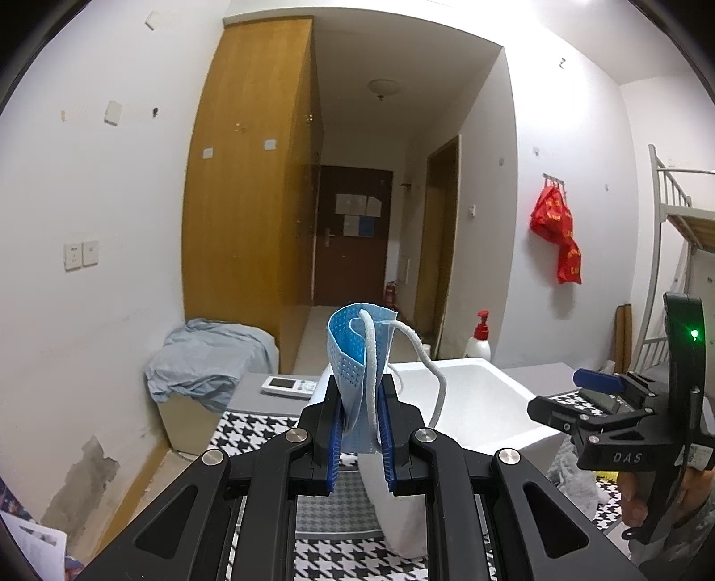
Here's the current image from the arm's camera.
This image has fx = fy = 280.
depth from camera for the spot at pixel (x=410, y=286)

128.5 inches.

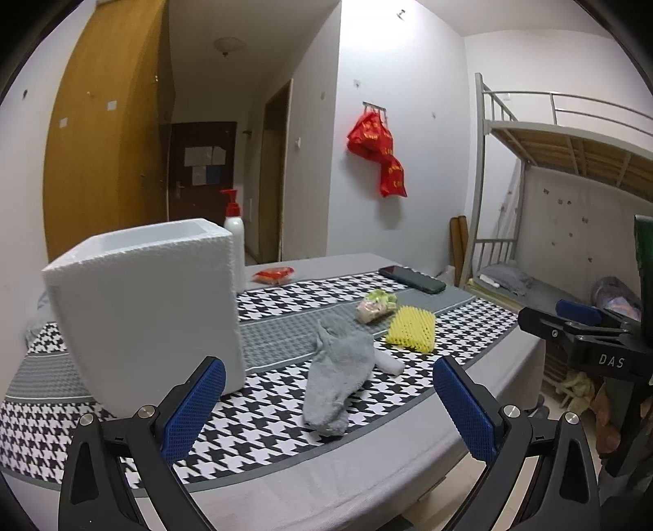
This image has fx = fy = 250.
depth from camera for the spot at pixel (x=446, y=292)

21.1 inches.

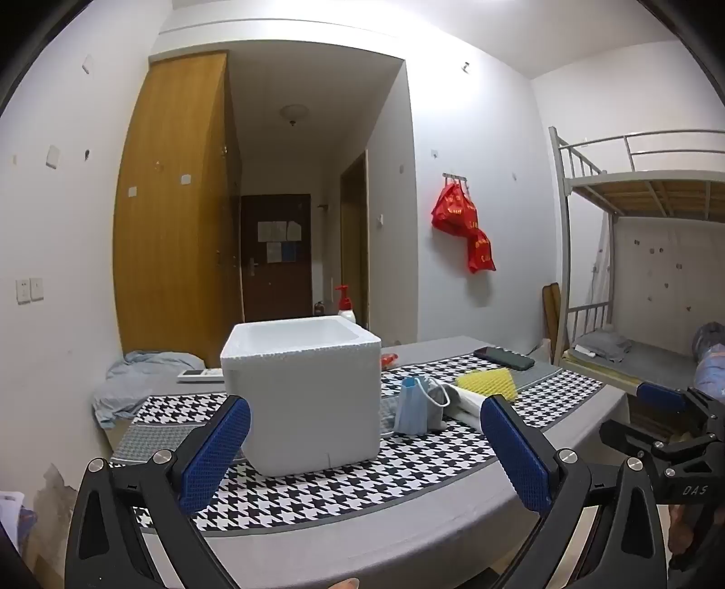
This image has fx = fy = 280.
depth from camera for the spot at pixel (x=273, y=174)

142.1 inches.

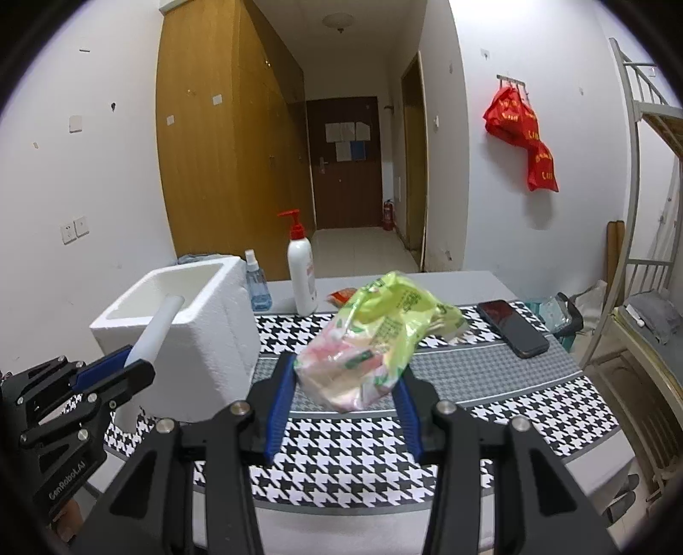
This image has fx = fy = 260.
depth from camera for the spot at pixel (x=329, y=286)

24.1 inches.

